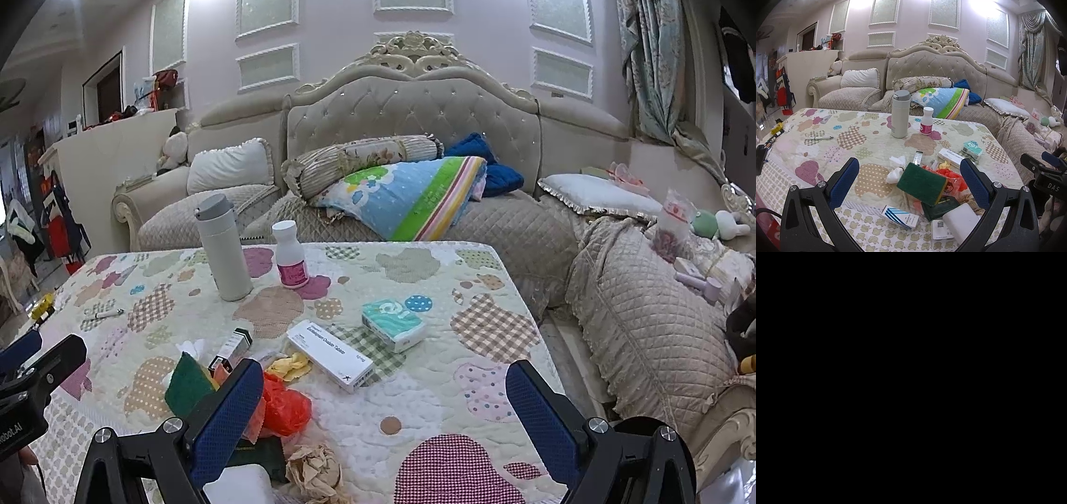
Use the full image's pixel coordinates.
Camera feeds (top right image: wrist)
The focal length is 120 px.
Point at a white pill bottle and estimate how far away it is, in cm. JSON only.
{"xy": [927, 121], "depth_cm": 45.6}
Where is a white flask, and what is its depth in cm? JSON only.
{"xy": [899, 114], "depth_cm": 39.9}
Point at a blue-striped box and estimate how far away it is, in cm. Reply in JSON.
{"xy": [900, 217], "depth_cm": 17.8}
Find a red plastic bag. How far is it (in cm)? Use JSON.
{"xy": [952, 175], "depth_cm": 25.3}
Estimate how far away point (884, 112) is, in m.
1.093
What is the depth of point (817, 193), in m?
0.051
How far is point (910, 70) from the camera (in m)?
1.448
